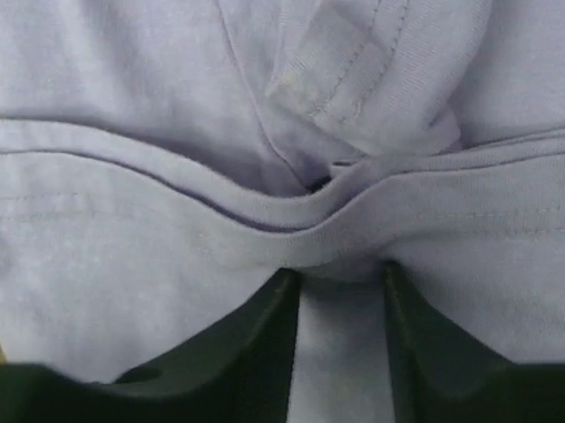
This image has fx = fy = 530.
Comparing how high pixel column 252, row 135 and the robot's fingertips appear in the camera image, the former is higher.
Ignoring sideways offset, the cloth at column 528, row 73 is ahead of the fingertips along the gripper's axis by 23mm.
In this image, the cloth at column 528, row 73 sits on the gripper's right.
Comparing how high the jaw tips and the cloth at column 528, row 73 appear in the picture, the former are lower.
